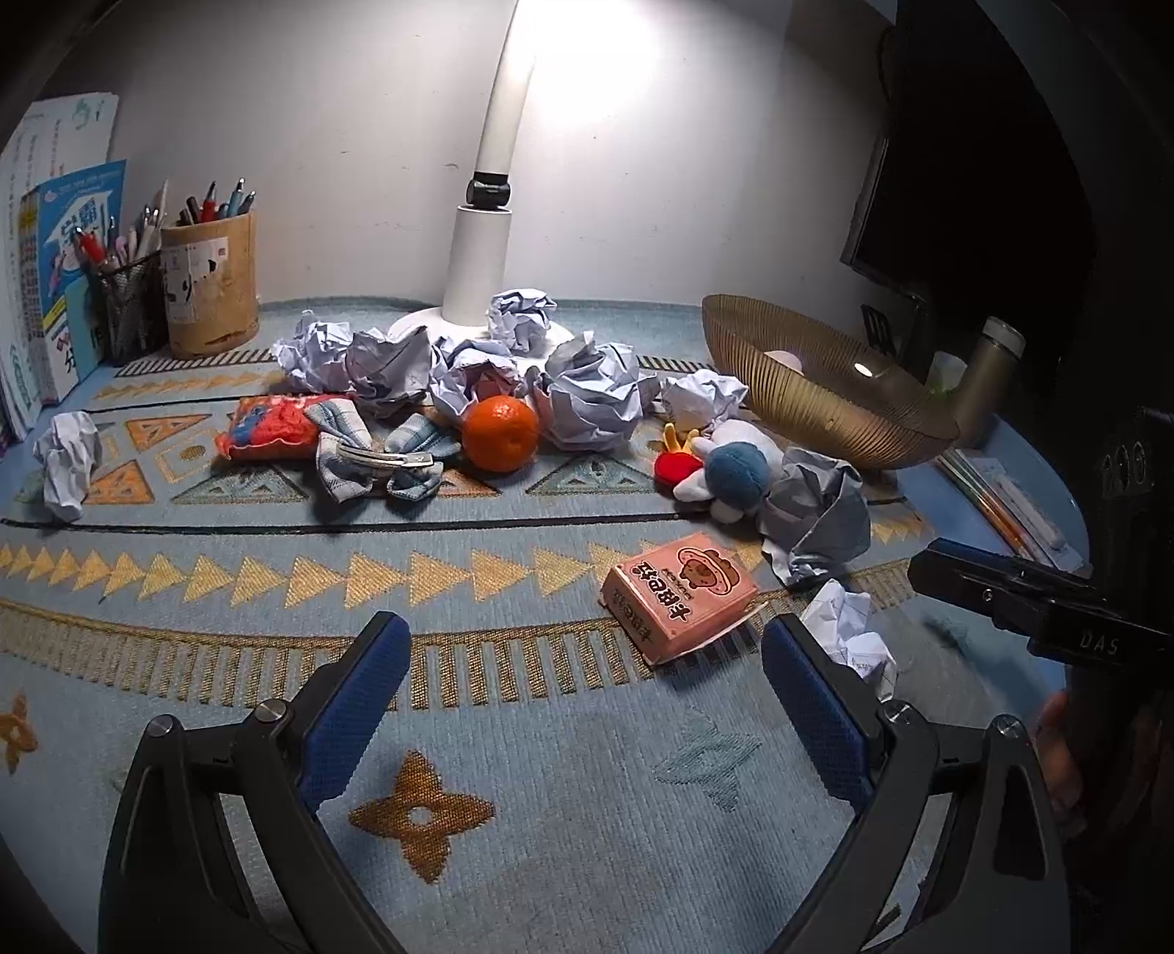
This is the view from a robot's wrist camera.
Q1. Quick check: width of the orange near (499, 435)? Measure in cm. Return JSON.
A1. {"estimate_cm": 3.9}

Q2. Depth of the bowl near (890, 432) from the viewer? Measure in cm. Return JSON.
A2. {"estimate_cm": 25.1}

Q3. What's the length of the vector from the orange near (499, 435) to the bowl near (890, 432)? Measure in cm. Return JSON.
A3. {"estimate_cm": 25.1}

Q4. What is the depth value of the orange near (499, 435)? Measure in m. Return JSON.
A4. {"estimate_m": 0.221}

